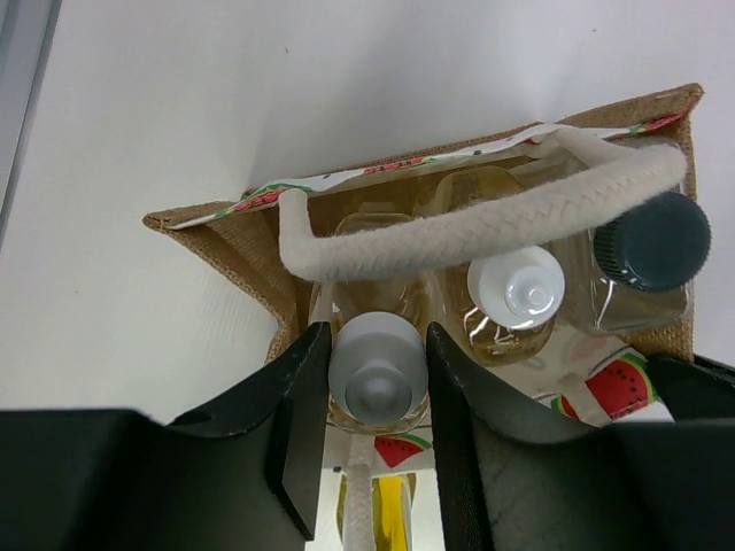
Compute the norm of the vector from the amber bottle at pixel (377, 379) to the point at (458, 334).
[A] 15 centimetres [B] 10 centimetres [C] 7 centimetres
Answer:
C
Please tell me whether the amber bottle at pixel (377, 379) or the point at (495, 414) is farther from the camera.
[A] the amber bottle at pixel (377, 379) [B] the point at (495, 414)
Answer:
A
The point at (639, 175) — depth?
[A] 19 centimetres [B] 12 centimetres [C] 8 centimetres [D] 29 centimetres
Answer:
C
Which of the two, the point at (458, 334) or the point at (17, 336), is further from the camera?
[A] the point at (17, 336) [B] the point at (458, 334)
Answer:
A
